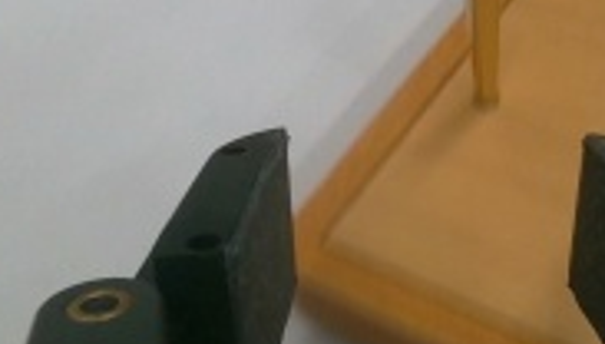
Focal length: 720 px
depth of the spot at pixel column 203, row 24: 19.4 centimetres
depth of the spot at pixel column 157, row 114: 17.8 centimetres
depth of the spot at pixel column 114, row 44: 18.8 centimetres
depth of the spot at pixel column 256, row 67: 18.9 centimetres
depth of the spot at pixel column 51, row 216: 16.2 centimetres
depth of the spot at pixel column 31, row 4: 19.2 centimetres
